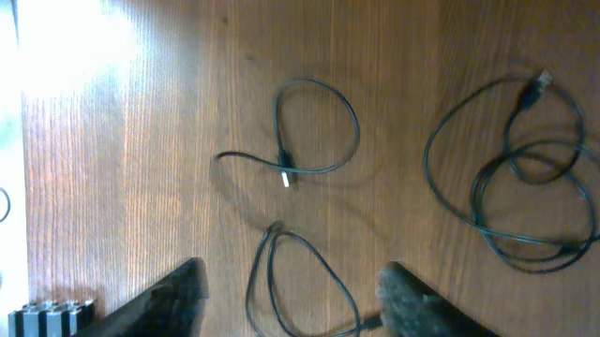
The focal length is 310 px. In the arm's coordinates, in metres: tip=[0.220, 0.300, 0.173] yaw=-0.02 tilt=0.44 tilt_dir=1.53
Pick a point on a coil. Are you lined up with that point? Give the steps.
Coil: pixel (526, 187)
Going straight down, the gripper lands at: (297, 202)
Gap right in the picture ≈ 0.214 m
Gap up in the picture ≈ 0.015 m
Picture right, in the arm's axes = (cos(yaw), sin(yaw)) = (cos(-0.02), sin(-0.02)) = (1.000, -0.020)
Picture up, in the arm's axes = (-sin(yaw), cos(yaw)) = (0.020, 1.000)
Move = gap right × picture right + gap up × picture up = 0.214 × (1.000, -0.020) + 0.015 × (0.020, 1.000) = (0.214, 0.011) m
Goal = tip + move = (0.220, 0.300) + (0.214, 0.011) = (0.434, 0.311) m
Distance to move = √(0.214² + 0.011²) = 0.214 m
Lined up (within 0.02 m)? 0.214 ≥ 0.02, so no
